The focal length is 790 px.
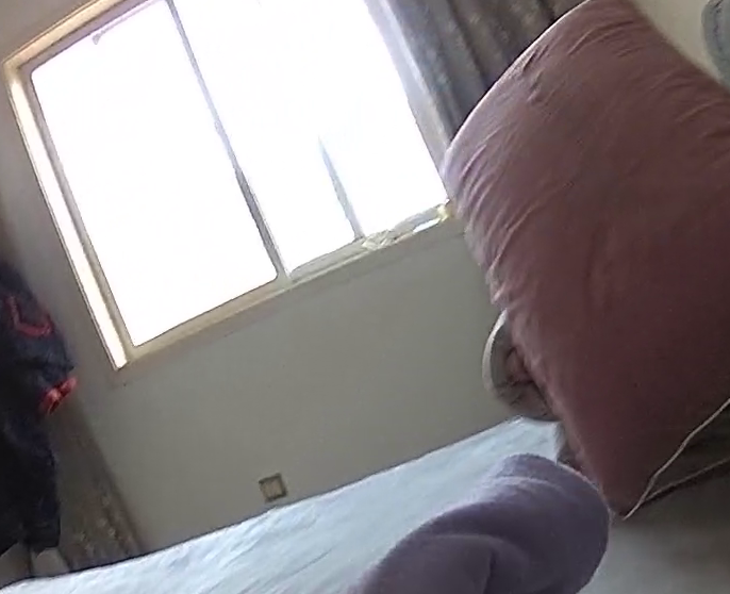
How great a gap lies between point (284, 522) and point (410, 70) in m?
1.62

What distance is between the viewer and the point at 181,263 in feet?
9.43

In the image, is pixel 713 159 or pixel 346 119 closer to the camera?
pixel 713 159

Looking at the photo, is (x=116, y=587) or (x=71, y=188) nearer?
(x=116, y=587)

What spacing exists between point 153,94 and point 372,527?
2.12m

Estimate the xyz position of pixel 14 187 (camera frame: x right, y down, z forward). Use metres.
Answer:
(-1.340, -0.461, 2.833)

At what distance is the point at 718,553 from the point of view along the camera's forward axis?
2.059 feet

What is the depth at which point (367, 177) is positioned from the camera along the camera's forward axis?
2.78 m

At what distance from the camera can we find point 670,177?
717 millimetres

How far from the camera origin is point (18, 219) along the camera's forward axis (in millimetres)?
2835

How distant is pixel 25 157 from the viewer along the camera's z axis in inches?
111.03

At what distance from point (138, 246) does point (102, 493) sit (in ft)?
3.04

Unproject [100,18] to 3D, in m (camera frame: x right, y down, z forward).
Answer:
(-1.005, -1.099, 2.806)

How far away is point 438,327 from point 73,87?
167.0cm

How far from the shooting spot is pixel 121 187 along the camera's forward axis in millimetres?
2869

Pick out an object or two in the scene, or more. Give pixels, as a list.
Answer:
- window (226, 129)

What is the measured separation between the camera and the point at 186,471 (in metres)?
2.77

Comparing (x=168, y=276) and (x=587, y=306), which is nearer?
(x=587, y=306)
